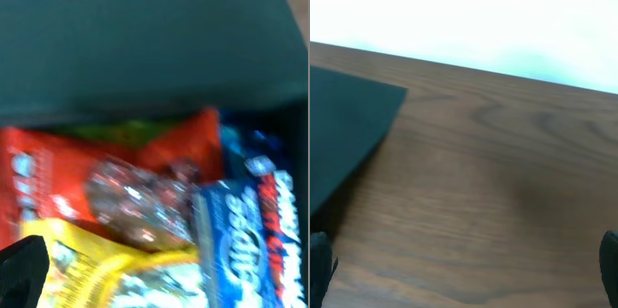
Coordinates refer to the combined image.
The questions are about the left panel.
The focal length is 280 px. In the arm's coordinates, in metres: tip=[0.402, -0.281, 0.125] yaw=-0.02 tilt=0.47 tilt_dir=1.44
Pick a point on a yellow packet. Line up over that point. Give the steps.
Yellow packet: at (114, 274)
Where the gripper would land: (163, 211)
Error right in the picture ≈ -0.028 m
Error up in the picture ≈ -0.037 m
Picture right, in the arm's axes = (cos(yaw), sin(yaw)) = (cos(-0.02), sin(-0.02)) = (1.000, -0.020)
Picture up, in the arm's axes = (-sin(yaw), cos(yaw)) = (0.020, 1.000)
Move = error right · picture right + error up · picture up = -0.028 · (1.000, -0.020) + (-0.037) · (0.020, 1.000) = (-0.029, -0.036) m
Target = tip + move = (0.402, -0.281) + (-0.029, -0.036) = (0.373, -0.317) m
Length of the move = √((-0.029)² + (-0.036)²) = 0.046 m
Lined up before moving (within 0.02 m)? 0.046 ≥ 0.02, so no
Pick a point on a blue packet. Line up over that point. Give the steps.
Blue packet: at (249, 230)
Where the gripper would land: (163, 211)
Error right in the picture ≈ 0.049 m
Error up in the picture ≈ -0.008 m
Picture right, in the arm's axes = (cos(yaw), sin(yaw)) = (cos(-0.02), sin(-0.02)) = (1.000, -0.020)
Picture up, in the arm's axes = (-sin(yaw), cos(yaw)) = (0.020, 1.000)
Move = error right · picture right + error up · picture up = 0.049 · (1.000, -0.020) + (-0.008) · (0.020, 1.000) = (0.049, -0.009) m
Target = tip + move = (0.402, -0.281) + (0.049, -0.009) = (0.451, -0.290) m
Length of the move = √(0.049² + (-0.009)²) = 0.050 m
Lined up before moving (within 0.02 m)? 0.050 ≥ 0.02, so no
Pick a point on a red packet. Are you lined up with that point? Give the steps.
Red packet: at (19, 191)
Where the gripper would land: (163, 211)
Error right in the picture ≈ -0.087 m
Error up in the picture ≈ 0.011 m
Picture right, in the arm's axes = (cos(yaw), sin(yaw)) = (cos(-0.02), sin(-0.02)) = (1.000, -0.020)
Picture up, in the arm's axes = (-sin(yaw), cos(yaw)) = (0.020, 1.000)
Move = error right · picture right + error up · picture up = -0.087 · (1.000, -0.020) + 0.011 · (0.020, 1.000) = (-0.087, 0.013) m
Target = tip + move = (0.402, -0.281) + (-0.087, 0.013) = (0.315, -0.268) m
Length of the move = √((-0.087)² + 0.013²) = 0.088 m
Lined up (within 0.02 m)? 0.088 ≥ 0.02, so no
